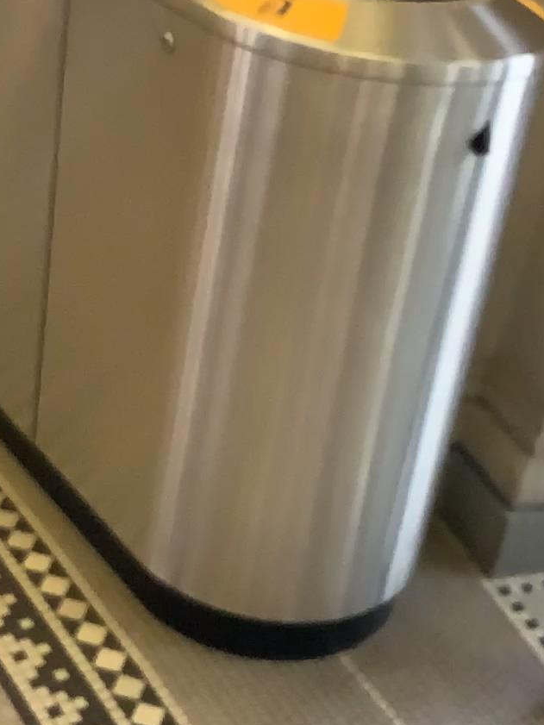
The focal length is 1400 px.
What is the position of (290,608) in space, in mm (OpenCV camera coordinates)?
(28, 373, 2120)

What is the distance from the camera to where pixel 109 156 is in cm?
202

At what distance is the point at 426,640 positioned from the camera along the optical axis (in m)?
2.30

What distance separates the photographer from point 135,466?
212 cm

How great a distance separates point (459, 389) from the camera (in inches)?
101

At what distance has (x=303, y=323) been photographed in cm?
186

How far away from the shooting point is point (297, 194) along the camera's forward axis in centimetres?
178

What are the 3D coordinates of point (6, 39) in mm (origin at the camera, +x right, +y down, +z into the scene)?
(-419, -510, 2181)

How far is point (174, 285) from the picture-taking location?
192cm

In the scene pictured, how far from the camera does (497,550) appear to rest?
2451 millimetres

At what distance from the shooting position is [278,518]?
202cm
